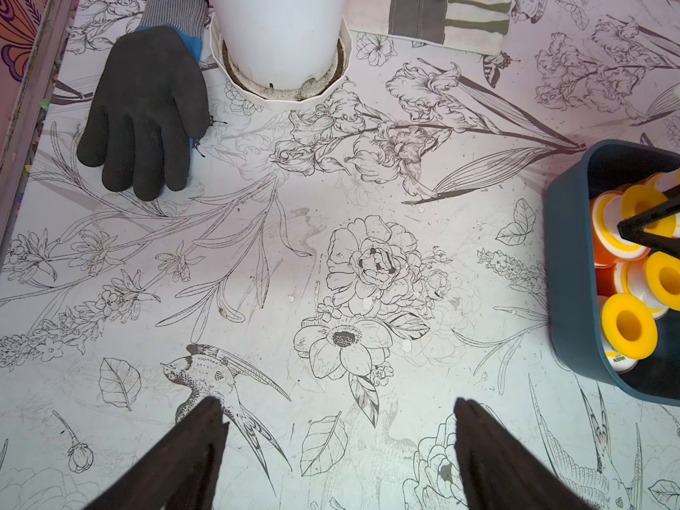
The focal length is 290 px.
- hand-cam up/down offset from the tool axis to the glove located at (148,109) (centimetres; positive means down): -8
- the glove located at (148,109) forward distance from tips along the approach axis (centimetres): 26
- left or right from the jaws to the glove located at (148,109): left
